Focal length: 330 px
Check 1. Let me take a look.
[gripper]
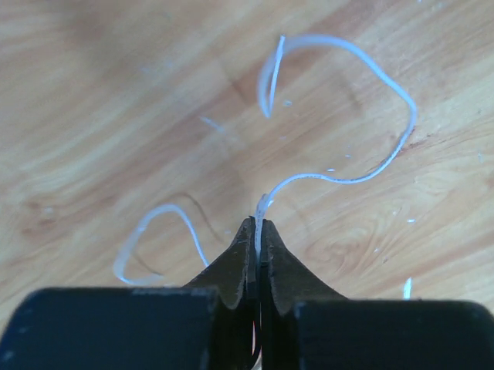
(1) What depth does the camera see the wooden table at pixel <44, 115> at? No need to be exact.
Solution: 0.16 m.
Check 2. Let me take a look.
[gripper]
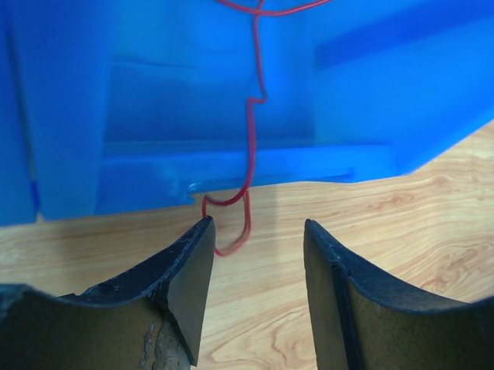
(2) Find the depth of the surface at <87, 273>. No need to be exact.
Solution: 0.14 m.
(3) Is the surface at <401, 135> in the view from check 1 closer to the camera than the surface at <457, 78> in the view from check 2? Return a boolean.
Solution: False
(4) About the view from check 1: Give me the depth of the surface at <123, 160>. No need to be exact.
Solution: 0.17 m.
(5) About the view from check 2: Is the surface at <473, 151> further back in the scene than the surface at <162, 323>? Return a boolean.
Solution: True
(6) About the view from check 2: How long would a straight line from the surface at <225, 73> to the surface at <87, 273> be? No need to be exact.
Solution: 0.11 m.
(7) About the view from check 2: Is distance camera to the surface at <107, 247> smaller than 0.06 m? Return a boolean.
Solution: False
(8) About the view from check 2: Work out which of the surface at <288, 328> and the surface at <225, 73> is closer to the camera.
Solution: The surface at <225, 73>.
